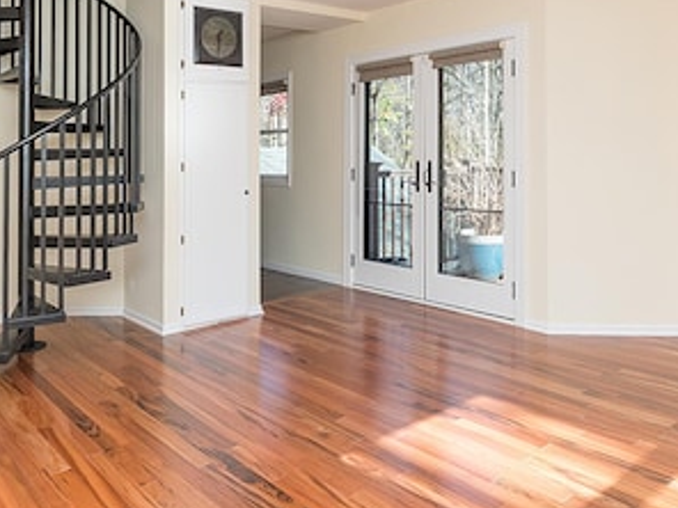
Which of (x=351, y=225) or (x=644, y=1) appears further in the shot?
(x=351, y=225)

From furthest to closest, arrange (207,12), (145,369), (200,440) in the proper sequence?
(207,12) → (145,369) → (200,440)

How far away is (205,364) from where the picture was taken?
3.92 m

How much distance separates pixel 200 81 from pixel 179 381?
2.21 m

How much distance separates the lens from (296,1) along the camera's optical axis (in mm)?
5116

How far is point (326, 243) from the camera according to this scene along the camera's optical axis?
639 centimetres

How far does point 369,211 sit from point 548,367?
8.36 ft

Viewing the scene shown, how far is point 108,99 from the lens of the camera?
14.3 feet

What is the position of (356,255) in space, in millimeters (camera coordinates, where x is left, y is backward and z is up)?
(-156, -6082, 21)

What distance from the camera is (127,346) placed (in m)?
4.30

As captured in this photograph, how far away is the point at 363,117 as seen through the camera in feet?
19.3

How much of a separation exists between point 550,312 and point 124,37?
12.2ft

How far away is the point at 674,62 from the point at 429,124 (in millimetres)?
1863

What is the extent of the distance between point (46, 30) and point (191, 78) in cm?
117

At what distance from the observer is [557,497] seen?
8.11ft

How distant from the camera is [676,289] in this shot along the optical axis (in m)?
4.48

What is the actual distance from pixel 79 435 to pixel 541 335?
10.00 feet

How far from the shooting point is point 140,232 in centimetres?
487

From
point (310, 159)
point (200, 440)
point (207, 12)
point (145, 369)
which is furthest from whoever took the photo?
point (310, 159)

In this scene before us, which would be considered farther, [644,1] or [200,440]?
[644,1]

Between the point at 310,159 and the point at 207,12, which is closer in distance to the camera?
the point at 207,12

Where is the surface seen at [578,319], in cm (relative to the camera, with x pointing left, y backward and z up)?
(-167, -459, -43)

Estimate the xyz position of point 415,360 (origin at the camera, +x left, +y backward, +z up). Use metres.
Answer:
(-0.47, -4.05, -0.63)
